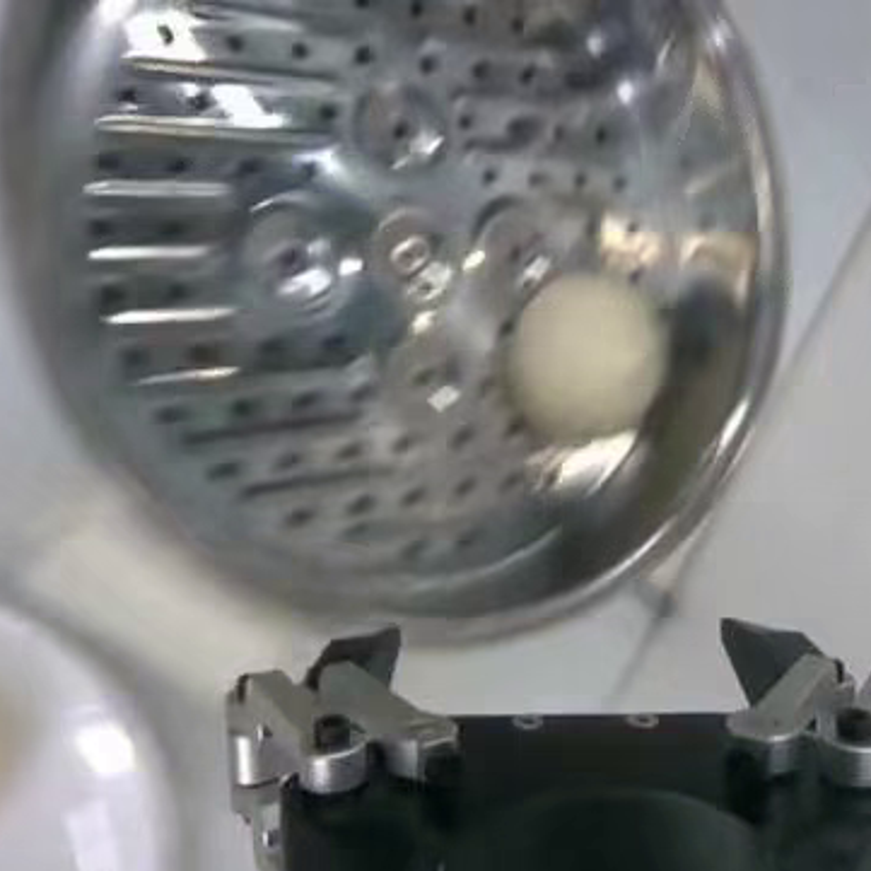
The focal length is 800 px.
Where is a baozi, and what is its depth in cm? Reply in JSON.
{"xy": [589, 346], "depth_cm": 33.8}
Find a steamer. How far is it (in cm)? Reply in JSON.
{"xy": [237, 290], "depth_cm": 30.3}
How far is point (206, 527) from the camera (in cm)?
30.3
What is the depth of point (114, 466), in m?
0.243
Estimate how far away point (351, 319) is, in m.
0.326
